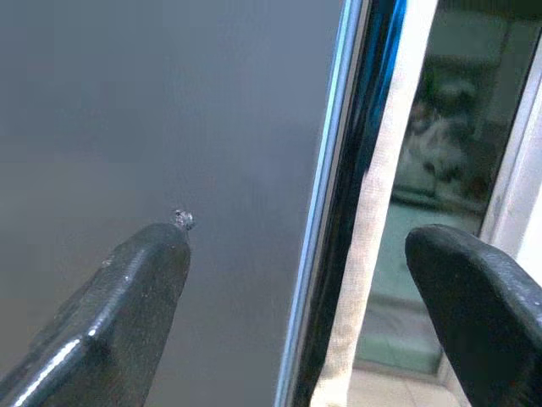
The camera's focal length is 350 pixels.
- 3D distance between the point at (111, 304) and the point at (488, 334) (mm): 72
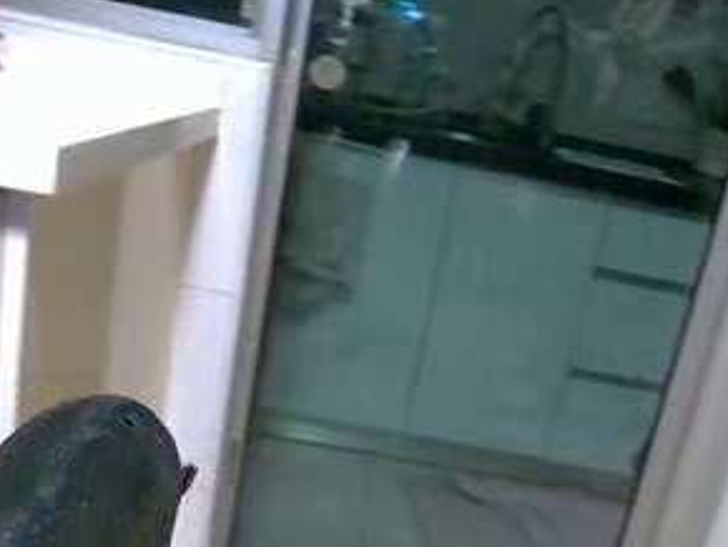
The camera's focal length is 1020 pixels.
- 3D distance between the point at (166, 528) and the point at (8, 46) (mm): 1055
